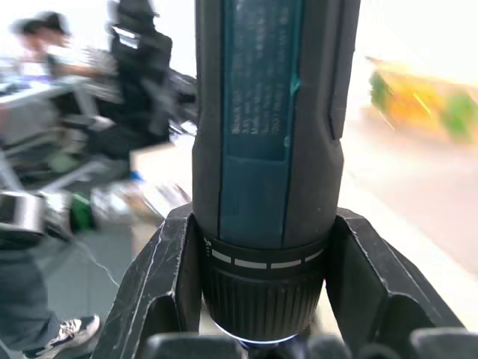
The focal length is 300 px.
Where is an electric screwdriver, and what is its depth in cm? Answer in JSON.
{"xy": [274, 57], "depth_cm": 5.6}
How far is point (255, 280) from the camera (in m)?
0.071
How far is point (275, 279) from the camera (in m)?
0.071
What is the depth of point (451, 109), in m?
0.586
